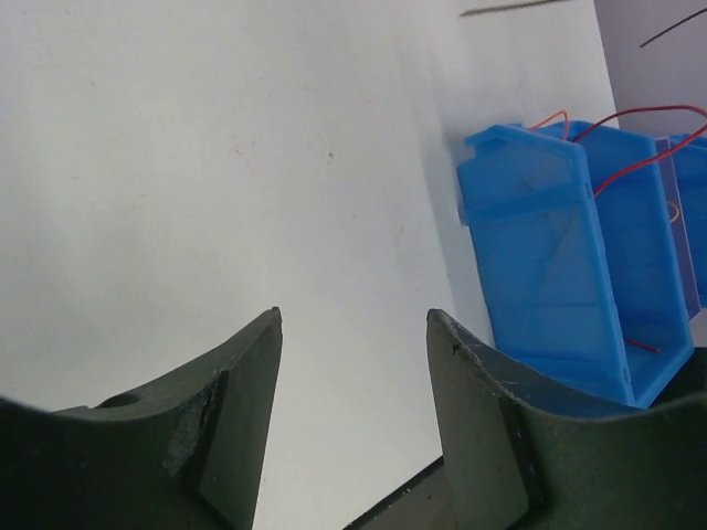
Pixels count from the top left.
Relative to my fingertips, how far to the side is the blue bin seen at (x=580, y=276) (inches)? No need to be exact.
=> 7 to the right
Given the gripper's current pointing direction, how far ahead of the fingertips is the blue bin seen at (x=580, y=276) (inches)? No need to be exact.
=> 5
